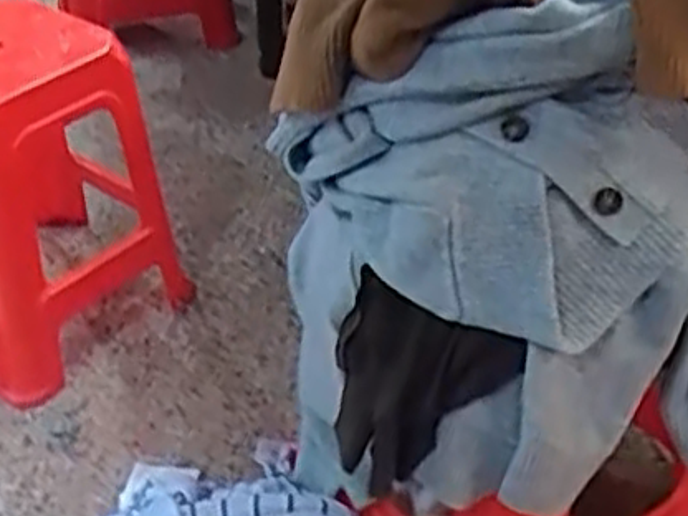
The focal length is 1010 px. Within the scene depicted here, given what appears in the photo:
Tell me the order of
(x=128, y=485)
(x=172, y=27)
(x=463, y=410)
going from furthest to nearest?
1. (x=172, y=27)
2. (x=128, y=485)
3. (x=463, y=410)

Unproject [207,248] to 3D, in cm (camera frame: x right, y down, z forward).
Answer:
(-22.6, -1.5, 166.7)

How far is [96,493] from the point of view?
1.302 m

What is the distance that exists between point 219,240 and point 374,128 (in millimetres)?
854

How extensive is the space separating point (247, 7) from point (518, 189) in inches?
54.95

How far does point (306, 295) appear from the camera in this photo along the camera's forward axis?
1027 mm

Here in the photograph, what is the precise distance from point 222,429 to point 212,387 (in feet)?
0.238

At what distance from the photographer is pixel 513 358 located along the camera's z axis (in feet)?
2.749

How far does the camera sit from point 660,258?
811 mm

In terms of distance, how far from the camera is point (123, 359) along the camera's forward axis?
1.471 m

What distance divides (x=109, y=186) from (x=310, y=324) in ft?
2.172

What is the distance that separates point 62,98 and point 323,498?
649 mm

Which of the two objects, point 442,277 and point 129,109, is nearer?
point 442,277

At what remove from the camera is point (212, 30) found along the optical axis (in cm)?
215.4

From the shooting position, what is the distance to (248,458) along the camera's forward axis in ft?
4.424

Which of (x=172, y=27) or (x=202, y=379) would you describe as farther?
(x=172, y=27)

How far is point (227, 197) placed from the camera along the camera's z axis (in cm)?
181.2

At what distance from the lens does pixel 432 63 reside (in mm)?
812

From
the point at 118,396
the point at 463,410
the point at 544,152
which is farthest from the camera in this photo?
the point at 118,396

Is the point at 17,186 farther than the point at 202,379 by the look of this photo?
No

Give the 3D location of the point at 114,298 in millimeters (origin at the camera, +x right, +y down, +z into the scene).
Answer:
(-357, 63, 1564)

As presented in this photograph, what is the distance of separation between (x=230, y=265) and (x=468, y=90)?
2.983ft

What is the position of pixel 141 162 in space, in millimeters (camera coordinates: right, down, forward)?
(-282, -132, 1394)
